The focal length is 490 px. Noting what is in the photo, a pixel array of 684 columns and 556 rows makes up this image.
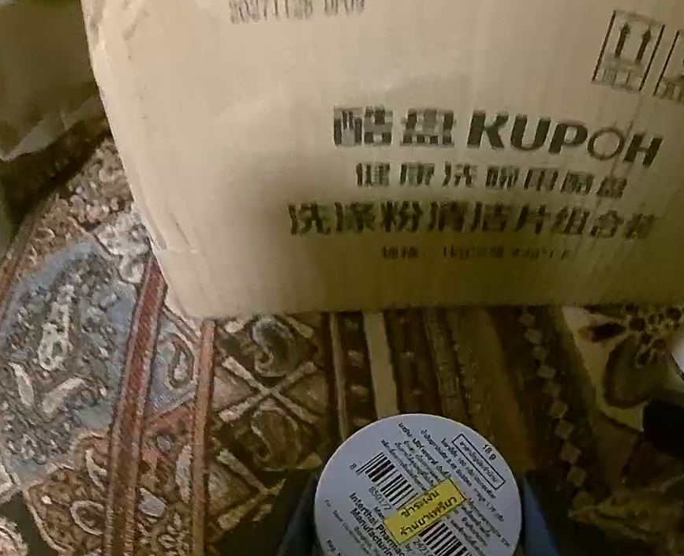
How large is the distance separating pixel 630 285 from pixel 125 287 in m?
0.228

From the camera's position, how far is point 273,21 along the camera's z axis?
106mm

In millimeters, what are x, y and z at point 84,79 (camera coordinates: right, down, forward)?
(-197, -155, 308)

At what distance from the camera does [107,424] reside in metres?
0.168

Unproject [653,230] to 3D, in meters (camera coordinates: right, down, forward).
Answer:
(0.115, -0.022, 0.155)

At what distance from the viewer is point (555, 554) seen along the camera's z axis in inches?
2.73

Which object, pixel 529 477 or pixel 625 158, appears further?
pixel 625 158

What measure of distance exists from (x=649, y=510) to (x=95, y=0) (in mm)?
232

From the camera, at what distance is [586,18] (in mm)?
99

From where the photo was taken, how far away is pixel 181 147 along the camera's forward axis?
5.23 inches

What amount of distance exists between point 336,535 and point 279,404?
0.260 feet

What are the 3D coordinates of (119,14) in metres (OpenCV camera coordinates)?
(-0.057, -0.068, 0.100)

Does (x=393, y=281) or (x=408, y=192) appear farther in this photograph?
(x=393, y=281)

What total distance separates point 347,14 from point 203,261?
99 millimetres

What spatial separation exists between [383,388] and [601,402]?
0.283ft

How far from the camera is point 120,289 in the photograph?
8.46 inches

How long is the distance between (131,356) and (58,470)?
0.057 m

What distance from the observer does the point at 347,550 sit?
94mm

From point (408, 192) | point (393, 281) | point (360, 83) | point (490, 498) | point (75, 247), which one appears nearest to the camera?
point (490, 498)

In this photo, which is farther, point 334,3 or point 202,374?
point 202,374

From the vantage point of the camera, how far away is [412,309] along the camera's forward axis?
198 millimetres

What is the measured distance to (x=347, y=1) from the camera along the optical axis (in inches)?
4.02

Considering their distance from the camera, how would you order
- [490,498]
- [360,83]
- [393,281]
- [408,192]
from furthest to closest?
[393,281]
[408,192]
[360,83]
[490,498]
